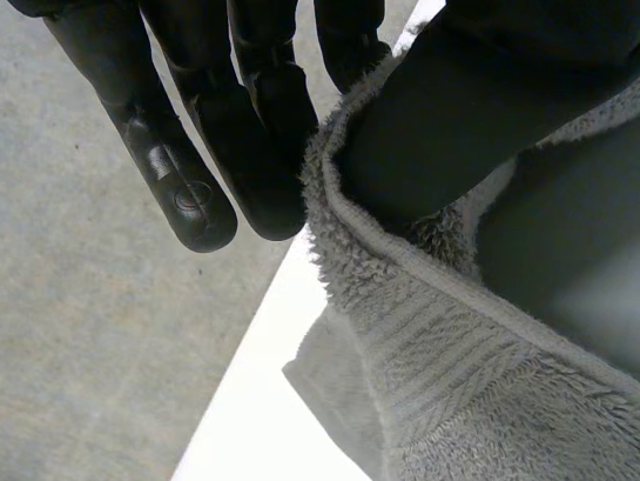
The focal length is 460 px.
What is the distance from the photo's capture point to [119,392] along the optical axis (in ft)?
2.055

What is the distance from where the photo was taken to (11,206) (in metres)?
0.580

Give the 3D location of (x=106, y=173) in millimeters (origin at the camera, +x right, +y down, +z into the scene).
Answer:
(-285, -89, 619)

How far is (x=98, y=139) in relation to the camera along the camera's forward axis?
24.19 inches

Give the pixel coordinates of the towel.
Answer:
(469,395)

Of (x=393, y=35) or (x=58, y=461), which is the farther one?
(x=393, y=35)

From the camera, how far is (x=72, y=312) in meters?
0.605

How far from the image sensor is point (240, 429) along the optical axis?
524 millimetres

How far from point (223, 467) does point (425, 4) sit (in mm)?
736

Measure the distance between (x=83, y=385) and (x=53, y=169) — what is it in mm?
284

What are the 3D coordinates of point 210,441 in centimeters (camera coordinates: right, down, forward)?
(-13.9, 25.7, 58.8)

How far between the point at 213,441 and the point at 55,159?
16.27 inches

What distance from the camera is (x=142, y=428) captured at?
637 millimetres

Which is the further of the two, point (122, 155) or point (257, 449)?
point (122, 155)

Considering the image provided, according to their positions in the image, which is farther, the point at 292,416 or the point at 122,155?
the point at 122,155

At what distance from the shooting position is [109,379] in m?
0.622

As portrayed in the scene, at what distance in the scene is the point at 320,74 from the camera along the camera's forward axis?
725 millimetres

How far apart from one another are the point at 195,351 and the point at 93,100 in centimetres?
36.7
